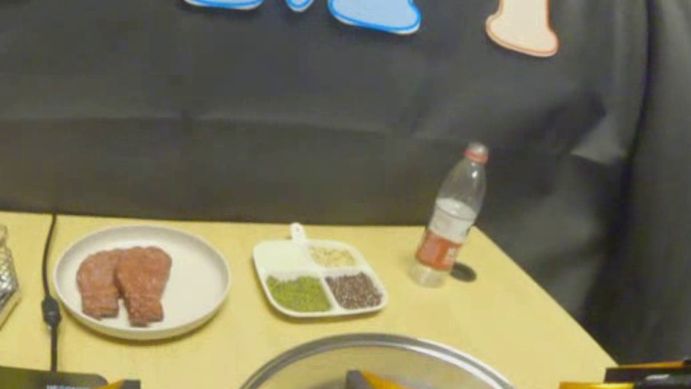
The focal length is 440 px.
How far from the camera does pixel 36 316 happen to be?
35.0 cm

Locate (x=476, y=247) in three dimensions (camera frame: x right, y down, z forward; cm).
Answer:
(24.9, 11.0, 77.1)

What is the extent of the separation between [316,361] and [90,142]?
43.1 cm

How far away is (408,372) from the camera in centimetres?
37.6

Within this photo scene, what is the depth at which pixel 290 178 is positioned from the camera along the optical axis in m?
0.646

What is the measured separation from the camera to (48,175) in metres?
0.492

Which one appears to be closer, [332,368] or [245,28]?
[332,368]

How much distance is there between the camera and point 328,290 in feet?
1.720

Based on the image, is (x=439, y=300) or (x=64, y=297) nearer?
(x=64, y=297)

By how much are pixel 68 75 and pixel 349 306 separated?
1.604 feet

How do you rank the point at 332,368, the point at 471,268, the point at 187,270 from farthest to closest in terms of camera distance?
1. the point at 471,268
2. the point at 187,270
3. the point at 332,368

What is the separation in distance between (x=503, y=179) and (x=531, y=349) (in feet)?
1.355

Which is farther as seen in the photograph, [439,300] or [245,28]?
[439,300]

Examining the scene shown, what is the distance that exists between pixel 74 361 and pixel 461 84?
2.299 feet

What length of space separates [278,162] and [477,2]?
1.497 ft

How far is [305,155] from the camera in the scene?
0.635 metres

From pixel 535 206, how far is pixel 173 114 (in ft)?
2.562

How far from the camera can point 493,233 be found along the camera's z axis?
894 millimetres

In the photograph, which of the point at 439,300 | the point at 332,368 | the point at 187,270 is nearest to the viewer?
the point at 332,368

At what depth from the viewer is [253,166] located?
0.612 metres

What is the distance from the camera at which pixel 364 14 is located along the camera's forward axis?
563mm

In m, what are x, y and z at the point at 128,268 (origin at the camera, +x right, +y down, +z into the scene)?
(-0.243, 0.097, 0.434)

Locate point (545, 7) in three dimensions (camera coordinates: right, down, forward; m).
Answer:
(0.414, -0.396, 0.691)
